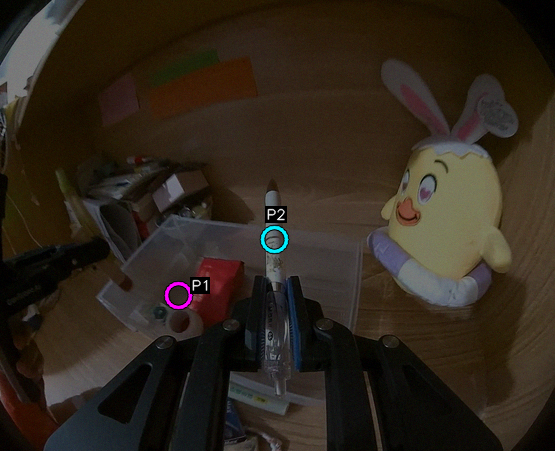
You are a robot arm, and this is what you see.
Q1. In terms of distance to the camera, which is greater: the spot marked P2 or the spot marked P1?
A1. The spot marked P1 sits farther back.

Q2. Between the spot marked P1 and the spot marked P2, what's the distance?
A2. About 0.209 m apart.

